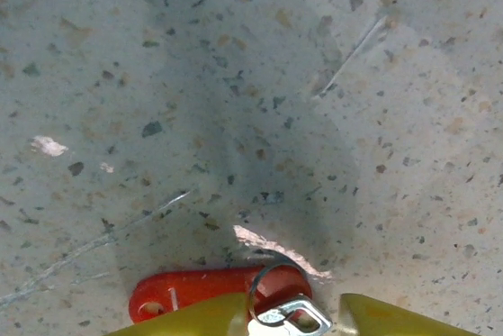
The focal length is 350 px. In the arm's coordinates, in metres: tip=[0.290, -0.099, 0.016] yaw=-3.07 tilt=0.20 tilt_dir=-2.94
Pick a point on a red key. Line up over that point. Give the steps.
Red key: pixel (193, 292)
Where the gripper would land: (290, 302)
Gap right in the picture: about -0.026 m
Gap up in the picture: about 0.006 m
Picture right, in the arm's axes = (cos(yaw), sin(yaw)) = (cos(-3.07), sin(-3.07)) = (-0.997, -0.072)
Picture up, in the arm's axes = (-sin(yaw), cos(yaw)) = (0.072, -0.997)
Move = gap right * picture right + gap up * picture up = -0.026 * (-0.997, -0.072) + 0.006 * (0.072, -0.997) = (0.026, -0.004) m
Target = tip + move = (0.290, -0.099) + (0.026, -0.004) = (0.316, -0.103) m
Length of the move = sqrt(0.026^2 + (-0.004)^2) = 0.026 m
Already lined up (within 0.02 m)? 0.026 >= 0.02, so no
